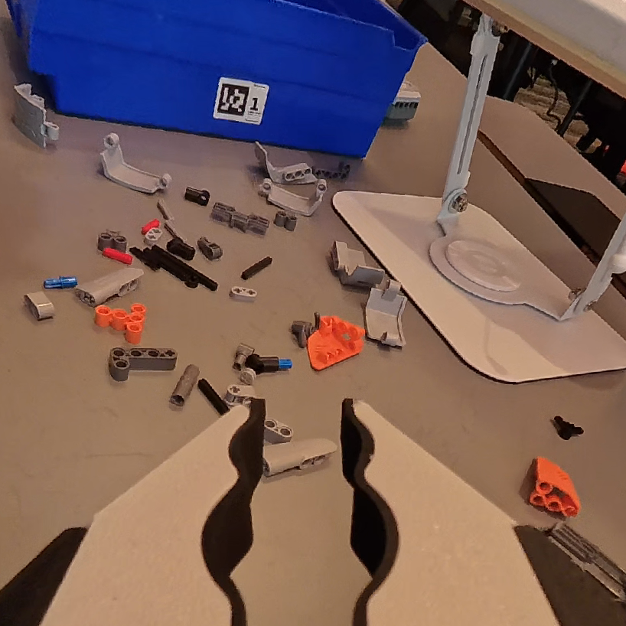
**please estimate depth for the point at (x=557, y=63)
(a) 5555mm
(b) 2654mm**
b

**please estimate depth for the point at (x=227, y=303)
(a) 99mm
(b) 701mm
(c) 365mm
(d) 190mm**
c

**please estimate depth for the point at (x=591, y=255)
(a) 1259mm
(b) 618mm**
b

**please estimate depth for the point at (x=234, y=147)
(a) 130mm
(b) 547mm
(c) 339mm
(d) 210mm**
b

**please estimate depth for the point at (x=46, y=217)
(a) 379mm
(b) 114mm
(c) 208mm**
a

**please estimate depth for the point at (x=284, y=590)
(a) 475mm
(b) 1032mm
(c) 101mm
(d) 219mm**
d

